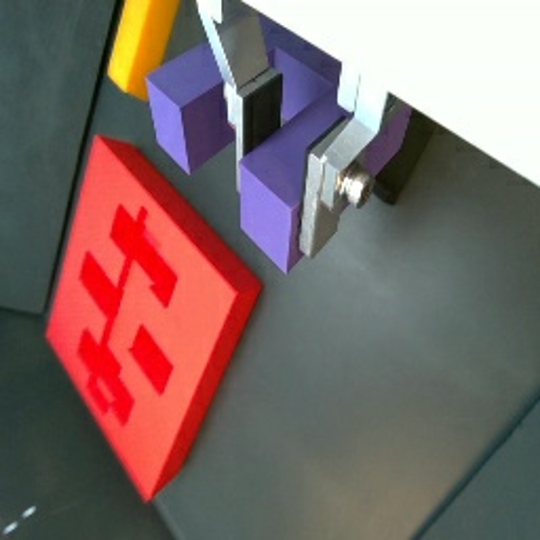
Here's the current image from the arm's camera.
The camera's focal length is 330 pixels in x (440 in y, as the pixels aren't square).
What is the depth value of the spot at (323, 463), in millimeters? Leave out the unit. 330
How far away from the viewer does the spot at (387, 444) sit, in millimeters? Leave out the unit. 299
is the spot at (150, 83) nearer to camera compared to the spot at (304, 494) Yep.
